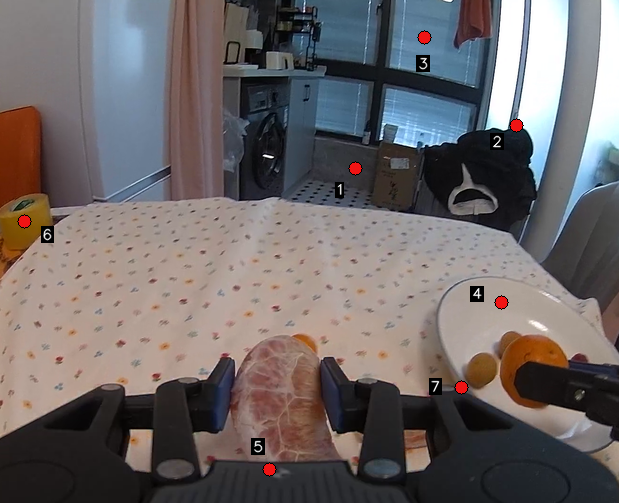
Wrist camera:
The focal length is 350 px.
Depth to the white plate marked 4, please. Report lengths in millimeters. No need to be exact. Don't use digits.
Three hundred fifteen millimetres
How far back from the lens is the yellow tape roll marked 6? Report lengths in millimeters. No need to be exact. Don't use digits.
Three hundred forty-two millimetres
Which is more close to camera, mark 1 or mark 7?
Mark 7
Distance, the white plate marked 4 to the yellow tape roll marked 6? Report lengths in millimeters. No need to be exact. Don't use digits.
Five hundred sixty-three millimetres
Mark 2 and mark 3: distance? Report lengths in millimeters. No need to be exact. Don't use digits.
One thousand one hundred forty-five millimetres
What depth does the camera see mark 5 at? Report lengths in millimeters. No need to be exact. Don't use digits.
Fifty-five millimetres
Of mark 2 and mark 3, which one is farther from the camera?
Mark 3
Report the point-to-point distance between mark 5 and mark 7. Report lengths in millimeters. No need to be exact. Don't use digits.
One hundred ninety-five millimetres
